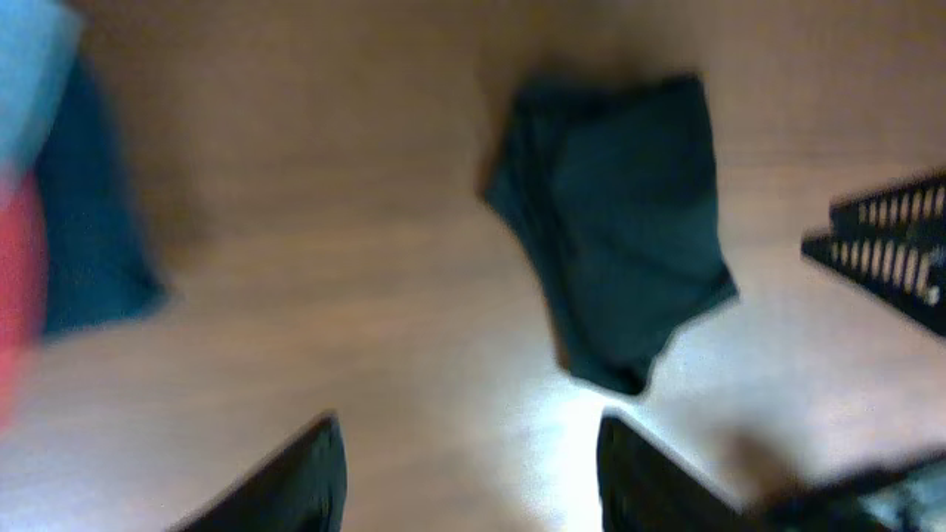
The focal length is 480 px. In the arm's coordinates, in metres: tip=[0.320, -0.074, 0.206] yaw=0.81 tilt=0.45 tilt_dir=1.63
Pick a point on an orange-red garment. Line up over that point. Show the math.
Orange-red garment: at (31, 266)
Going straight down, the gripper lands at: (362, 276)
Offset right in the image ≈ -0.152 m
Offset up in the image ≈ 0.016 m
Image right, in the arm's axes = (cos(yaw), sin(yaw)) = (cos(0.81), sin(0.81)) = (0.689, 0.724)
Image up, in the arm's axes = (-sin(yaw), cos(yaw)) = (-0.724, 0.689)
Move = offset right × image right + offset up × image up = -0.152 × (0.689, 0.724) + 0.016 × (-0.724, 0.689) = (-0.116, -0.099) m
New position = tip + move = (0.320, -0.074) + (-0.116, -0.099) = (0.204, -0.173) m
Length of the move = √((-0.116)² + (-0.099)²) = 0.153 m
Lined up before moving (within 0.02 m)? 0.153 ≥ 0.02, so no
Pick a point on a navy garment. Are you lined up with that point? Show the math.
Navy garment: at (602, 186)
Going straight down, the gripper lands at: (362, 276)
Offset right in the image ≈ 0.158 m
Offset up in the image ≈ 0.060 m
Image right, in the arm's axes = (cos(yaw), sin(yaw)) = (cos(0.81), sin(0.81)) = (0.689, 0.724)
Image up, in the arm's axes = (-sin(yaw), cos(yaw)) = (-0.724, 0.689)
Move = offset right × image right + offset up × image up = 0.158 × (0.689, 0.724) + 0.060 × (-0.724, 0.689) = (0.065, 0.156) m
New position = tip + move = (0.320, -0.074) + (0.065, 0.156) = (0.385, 0.082) m
Length of the move = √(0.065² + 0.156²) = 0.169 m
Lined up (within 0.02 m)? 0.169 ≥ 0.02, so no
